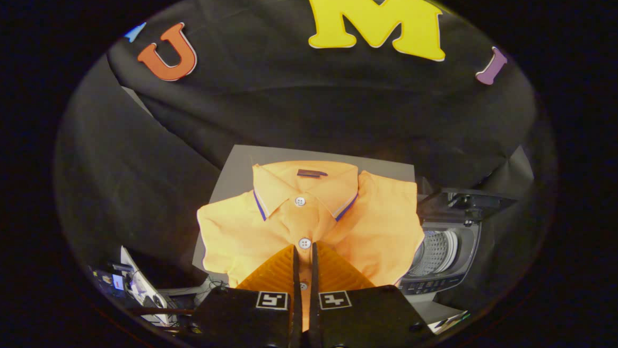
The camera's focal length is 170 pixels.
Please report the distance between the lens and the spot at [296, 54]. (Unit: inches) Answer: 13.7
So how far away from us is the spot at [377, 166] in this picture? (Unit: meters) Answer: 0.272
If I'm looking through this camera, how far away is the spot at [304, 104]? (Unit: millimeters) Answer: 564
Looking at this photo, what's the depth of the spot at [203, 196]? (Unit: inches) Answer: 35.4
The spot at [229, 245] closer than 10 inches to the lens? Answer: yes
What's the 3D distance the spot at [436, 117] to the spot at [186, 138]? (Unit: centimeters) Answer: 119.6
